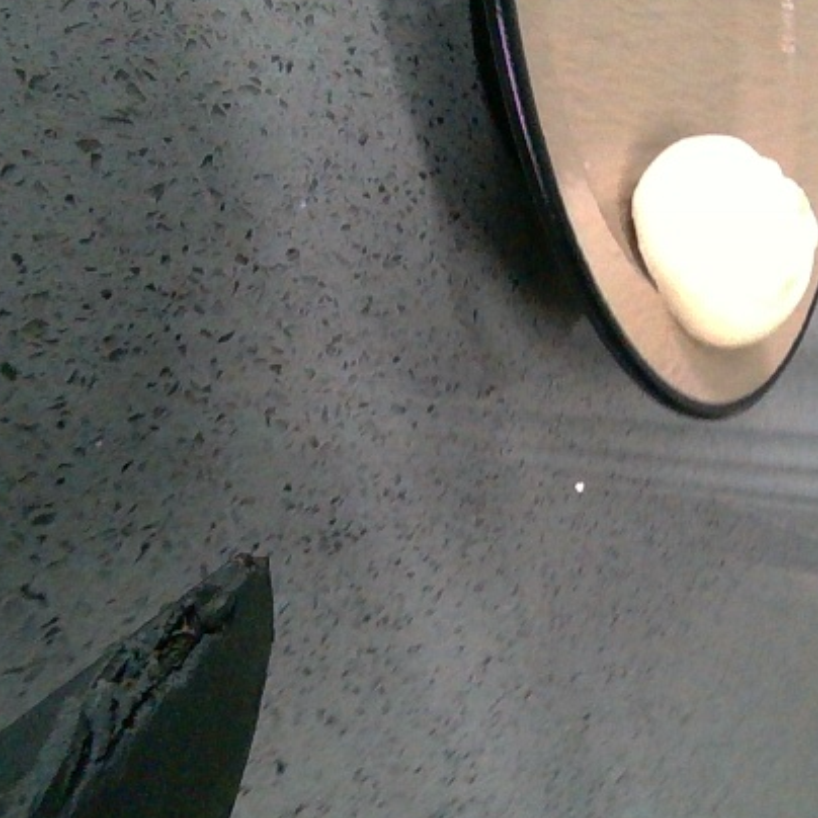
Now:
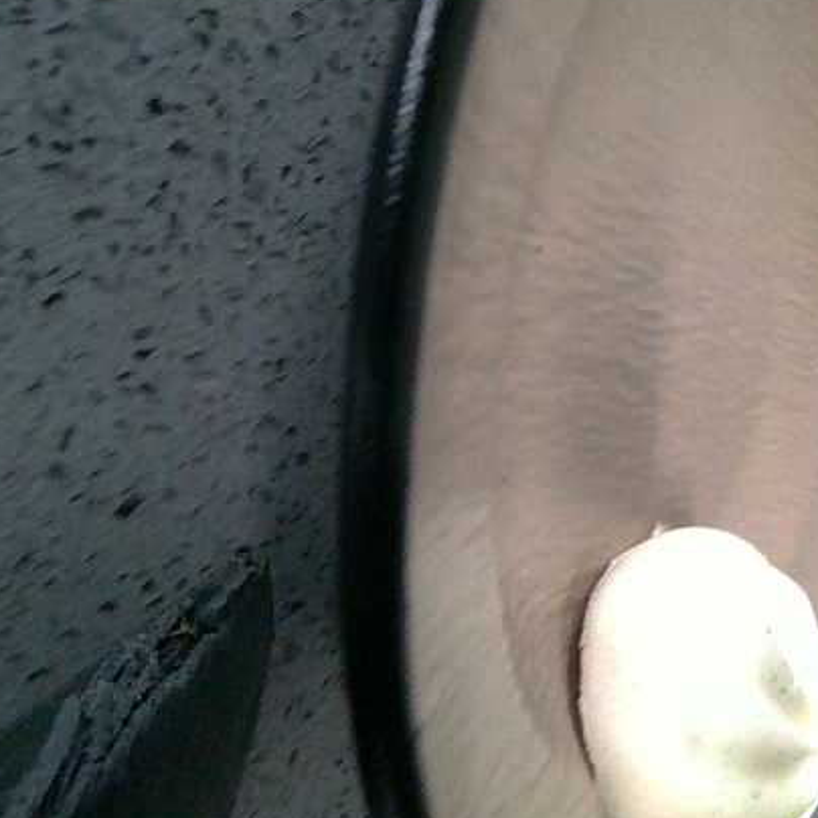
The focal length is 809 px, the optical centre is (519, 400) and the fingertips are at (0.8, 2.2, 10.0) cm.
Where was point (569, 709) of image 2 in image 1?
[636, 254]
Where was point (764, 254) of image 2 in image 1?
out of view
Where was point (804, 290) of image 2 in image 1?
out of view
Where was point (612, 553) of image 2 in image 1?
[644, 166]
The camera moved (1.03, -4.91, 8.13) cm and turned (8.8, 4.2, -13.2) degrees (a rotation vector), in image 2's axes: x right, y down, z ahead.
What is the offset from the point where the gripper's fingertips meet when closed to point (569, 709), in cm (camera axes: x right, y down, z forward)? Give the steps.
In image 1: (636, 254)
Lens distortion: small
Without the rotation = (636, 254) rotated by (-8.8, -4.2, 13.2) degrees = (591, 403)
Shift in y = 403 - 709 = -306 px
Pixels from centre = 403 - 400 = 3 px
Depth = (focal length * move down - pixels from centre * move ahead) / shift = (809 * (-4.91) - 3 * 8.13) / (-306) = (-3972.19 - 24.39) / (-306) = -3996.58 / (-306) = 13.1 cm
Right of the camera = (x - centre x) * depth / focal length = (569 - 519) * 13.1 / 809 = 0.8 cm
Down from the camera = (y - centre y) * depth / focal length = (709 - 400) * 13.1 / 809 = 5.0 cm
From the fingertips = (right, down, depth) - fingertips = (0.8, 5.0, 13.1) - (0.8, 2.2, 10.0) = (0.0, 2.8, 3.1) cm
Between the fingers? no
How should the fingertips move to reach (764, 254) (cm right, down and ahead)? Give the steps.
In image 1: out of view, so can't triangulate
Depth ≈ 20.1 cm
Right of the camera = (x - centre x) * depth / focal length = (764 - 519) * 20.1 / 809 = 6.1 cm
Down from the camera = (y - centre y) * depth / focal length = (254 - 400) * 20.1 / 809 = -3.6 cm
From the fingertips = (right, down, depth) - fingertips = (6.1, -3.6, 20.1) - (0.8, 2.2, 10.0) = (5.3, -5.8, 10.1) cm
Between the fingers? no
